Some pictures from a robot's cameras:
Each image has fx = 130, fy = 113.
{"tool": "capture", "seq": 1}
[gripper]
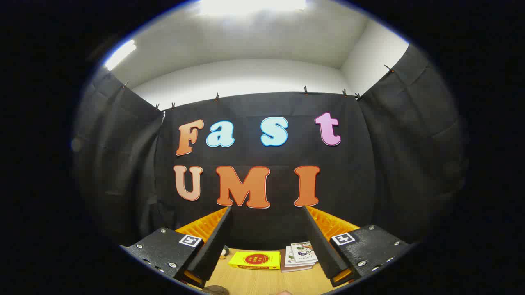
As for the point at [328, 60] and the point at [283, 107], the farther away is the point at [328, 60].
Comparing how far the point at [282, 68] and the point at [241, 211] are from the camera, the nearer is the point at [241, 211].
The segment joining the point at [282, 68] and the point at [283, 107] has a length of 983 millimetres.
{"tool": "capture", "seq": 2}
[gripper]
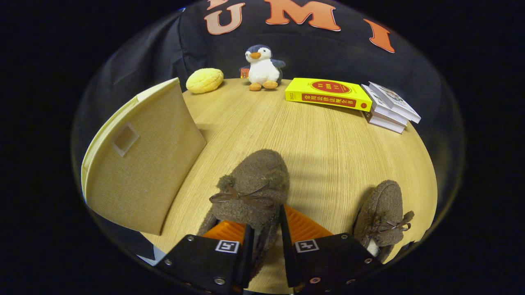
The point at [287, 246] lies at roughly 69 millimetres from the camera.
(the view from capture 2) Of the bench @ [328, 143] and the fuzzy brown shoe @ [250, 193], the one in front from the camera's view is the fuzzy brown shoe.
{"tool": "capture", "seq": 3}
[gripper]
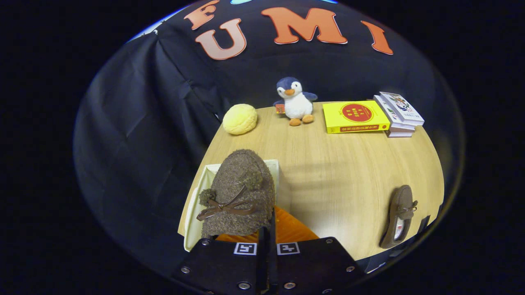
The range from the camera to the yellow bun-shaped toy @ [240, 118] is 544 millimetres.
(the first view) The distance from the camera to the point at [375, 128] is 898 millimetres.
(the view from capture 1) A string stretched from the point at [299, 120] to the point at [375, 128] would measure 730 millimetres.
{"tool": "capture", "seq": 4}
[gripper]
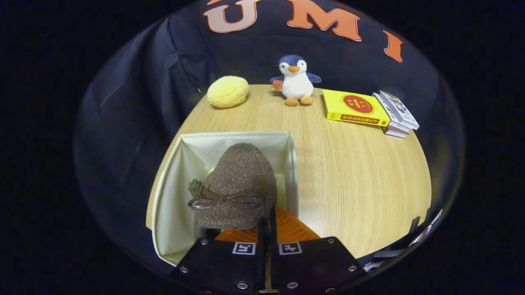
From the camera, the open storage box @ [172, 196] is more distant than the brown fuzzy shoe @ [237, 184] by 43 millimetres.
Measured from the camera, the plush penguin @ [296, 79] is 413 millimetres away.
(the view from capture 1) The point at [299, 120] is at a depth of 1019 millimetres.
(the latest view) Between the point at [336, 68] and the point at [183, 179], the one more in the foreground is the point at [183, 179].
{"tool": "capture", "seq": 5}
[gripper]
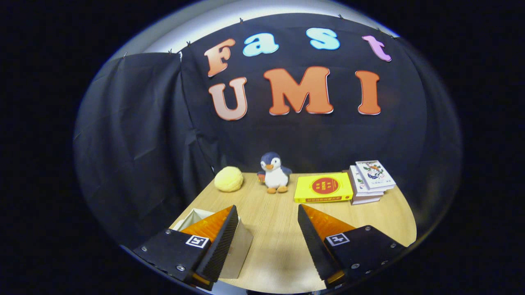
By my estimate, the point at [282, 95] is 720 millimetres from the camera.
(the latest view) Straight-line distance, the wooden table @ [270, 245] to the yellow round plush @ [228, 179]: 432 millimetres.
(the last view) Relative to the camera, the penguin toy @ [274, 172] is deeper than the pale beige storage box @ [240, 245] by 360 millimetres.
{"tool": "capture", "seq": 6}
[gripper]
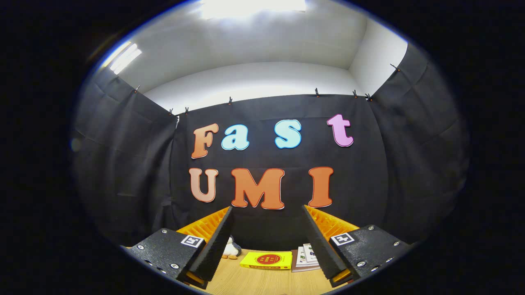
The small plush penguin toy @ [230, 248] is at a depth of 555 millimetres.
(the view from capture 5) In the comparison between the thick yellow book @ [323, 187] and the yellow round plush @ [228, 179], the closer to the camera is the thick yellow book.
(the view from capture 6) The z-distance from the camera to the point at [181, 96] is 1638 millimetres.
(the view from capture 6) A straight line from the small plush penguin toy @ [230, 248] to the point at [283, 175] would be 646 millimetres long.
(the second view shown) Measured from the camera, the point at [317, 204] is 189 millimetres away.
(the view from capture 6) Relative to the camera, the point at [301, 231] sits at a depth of 722 millimetres.
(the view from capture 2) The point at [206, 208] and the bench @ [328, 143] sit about 277 millimetres from each other.
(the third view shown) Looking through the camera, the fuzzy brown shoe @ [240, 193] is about 121 millimetres away.
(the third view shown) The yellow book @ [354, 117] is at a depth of 425 millimetres.
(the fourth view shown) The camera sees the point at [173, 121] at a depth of 733 millimetres.
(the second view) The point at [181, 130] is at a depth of 195 millimetres.
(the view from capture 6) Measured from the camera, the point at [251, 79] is 1529 millimetres away.
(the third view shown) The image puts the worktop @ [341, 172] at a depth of 374 millimetres.
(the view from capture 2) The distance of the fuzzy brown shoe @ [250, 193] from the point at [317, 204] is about 127 millimetres.
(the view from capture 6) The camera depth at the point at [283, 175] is 886 millimetres.
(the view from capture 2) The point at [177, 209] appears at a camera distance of 182 millimetres.
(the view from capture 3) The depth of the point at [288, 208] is 336 millimetres.
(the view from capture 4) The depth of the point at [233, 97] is 438 millimetres.
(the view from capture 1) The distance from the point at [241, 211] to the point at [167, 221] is 843 millimetres.
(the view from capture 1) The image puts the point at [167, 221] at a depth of 870 millimetres.
